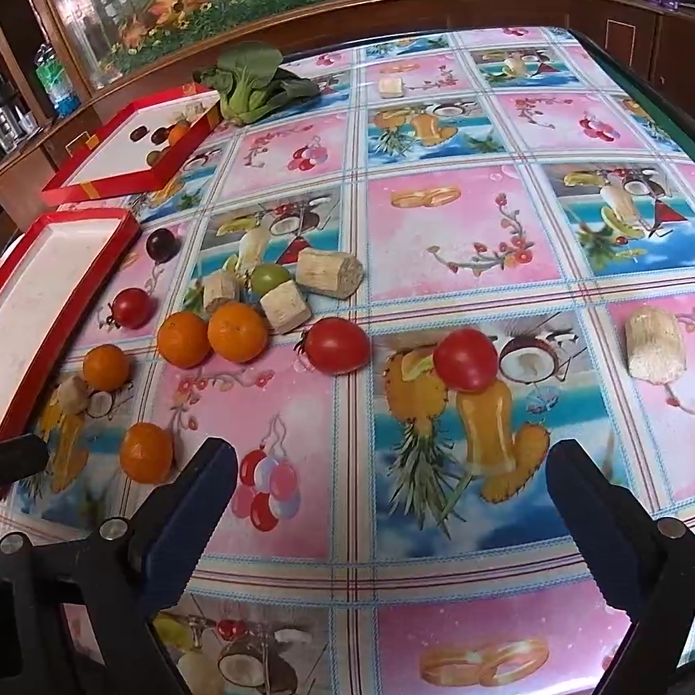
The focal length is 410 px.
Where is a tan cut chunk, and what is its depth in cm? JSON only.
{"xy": [332, 273], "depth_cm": 24.0}
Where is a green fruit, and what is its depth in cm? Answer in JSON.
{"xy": [265, 276], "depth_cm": 25.4}
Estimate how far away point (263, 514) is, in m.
0.19
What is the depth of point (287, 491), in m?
0.19
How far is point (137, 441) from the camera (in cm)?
18.9
